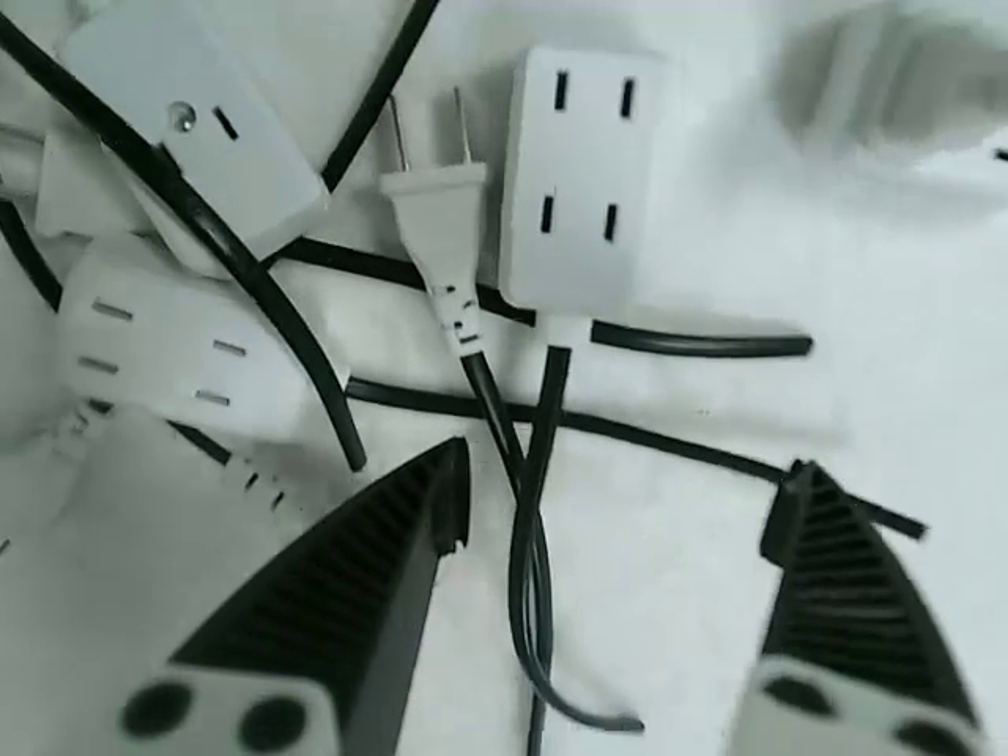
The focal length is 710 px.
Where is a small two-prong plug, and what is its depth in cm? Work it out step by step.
Position in the image: (435, 200)
Endpoints: (397, 219), (482, 222)
Span in the image = √((482 − 397)² + (222 − 219)²) = 85 px
Real span ≈ 1.7 cm
Depth = focal length × real span / span in the image = 710 × 1.7 / 85 = 14.2 cm
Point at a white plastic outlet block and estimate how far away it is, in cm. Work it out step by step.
Position in the image: (163, 339)
Endpoints: (173, 420), (211, 280)
Span in the image = √((211 − 173)² + (420 − 280)²) = 145 px
Real span ≈ 3.0 cm
Depth = focal length × real span / span in the image = 710 × 3.0 / 145 = 14.7 cm
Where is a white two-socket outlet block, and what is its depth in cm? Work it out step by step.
Position in the image: (586, 109)
Endpoints: (569, 314), (592, 51)
Span in the image = √((592 − 569)² + (314 − 51)²) = 264 px
Real span ≈ 4.7 cm
Depth = focal length × real span / span in the image = 710 × 4.7 / 264 = 12.6 cm
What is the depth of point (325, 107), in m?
0.146
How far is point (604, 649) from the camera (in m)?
0.187
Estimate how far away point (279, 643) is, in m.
0.084
